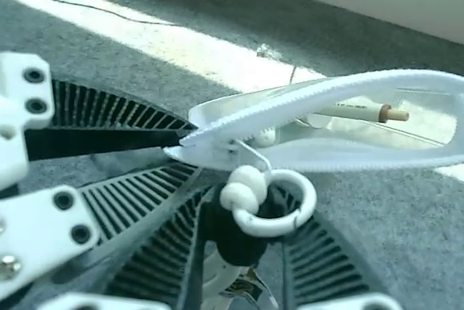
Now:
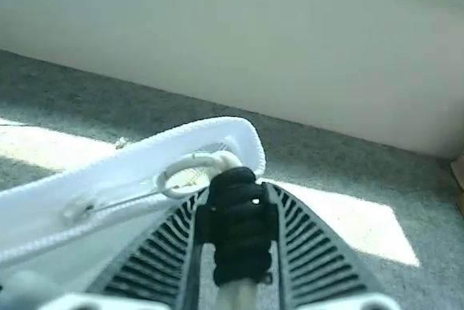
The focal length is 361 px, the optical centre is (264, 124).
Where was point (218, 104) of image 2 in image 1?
[361, 15]
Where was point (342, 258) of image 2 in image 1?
on the gripper
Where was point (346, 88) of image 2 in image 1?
out of view
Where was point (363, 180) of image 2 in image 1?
out of view
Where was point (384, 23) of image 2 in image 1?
out of view
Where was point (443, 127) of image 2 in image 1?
out of view
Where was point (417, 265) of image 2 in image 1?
out of view
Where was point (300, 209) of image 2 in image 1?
on the gripper
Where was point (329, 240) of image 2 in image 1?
on the gripper
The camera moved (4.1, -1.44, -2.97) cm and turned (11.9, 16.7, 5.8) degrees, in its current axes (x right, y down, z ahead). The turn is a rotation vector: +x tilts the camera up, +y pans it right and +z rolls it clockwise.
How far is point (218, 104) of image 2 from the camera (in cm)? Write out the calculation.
Match in image 1: (361, 15)
Lens distortion: small
Corrected for the turn = (361, 15) rotated by (-11.9, -16.7, -5.8) degrees = (245, 92)
Parallax in x = 245 - 218 = 27 px
Pixels from centre = 245 - 264 = -19 px
Depth = (focal length × move right - pixels from centre × move ahead) / parallax = (361 × 4.1 - (-19) × (-2.97)) / 27 = (1480.1 - 56.43) / 27 = 1423.67 / 27 = 52.7 cm
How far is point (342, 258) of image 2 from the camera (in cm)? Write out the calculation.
Match in image 1: it moves with the camera, so can't triangulate
Estimated depth ≈ 8.8 cm
